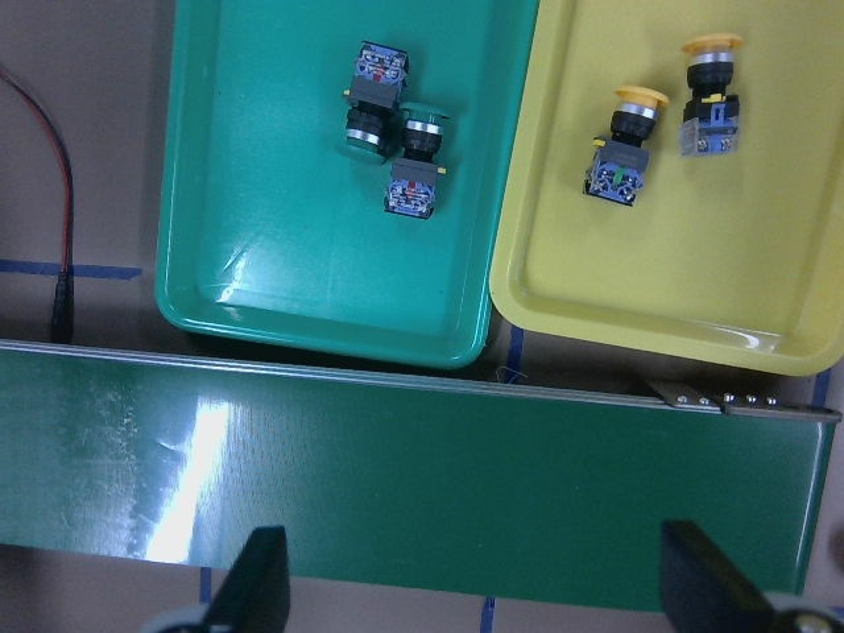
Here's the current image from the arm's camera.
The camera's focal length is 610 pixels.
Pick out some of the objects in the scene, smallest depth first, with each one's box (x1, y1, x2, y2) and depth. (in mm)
1. yellow plastic tray: [491, 0, 844, 375], 460 mm
2. green plastic tray: [157, 0, 537, 368], 473 mm
3. black power connector cable: [0, 65, 74, 343], 491 mm

